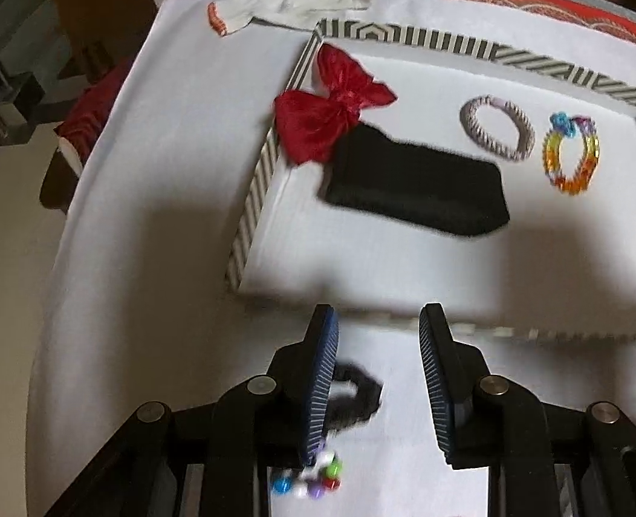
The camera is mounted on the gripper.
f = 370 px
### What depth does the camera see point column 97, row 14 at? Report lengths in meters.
0.671 m

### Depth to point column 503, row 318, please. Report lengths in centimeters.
19.8 cm

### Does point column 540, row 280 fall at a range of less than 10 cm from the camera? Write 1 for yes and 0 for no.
0

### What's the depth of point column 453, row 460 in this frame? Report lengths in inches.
2.7 in

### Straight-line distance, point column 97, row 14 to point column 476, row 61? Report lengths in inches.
36.9 in

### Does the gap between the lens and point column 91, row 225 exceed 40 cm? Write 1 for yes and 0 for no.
0

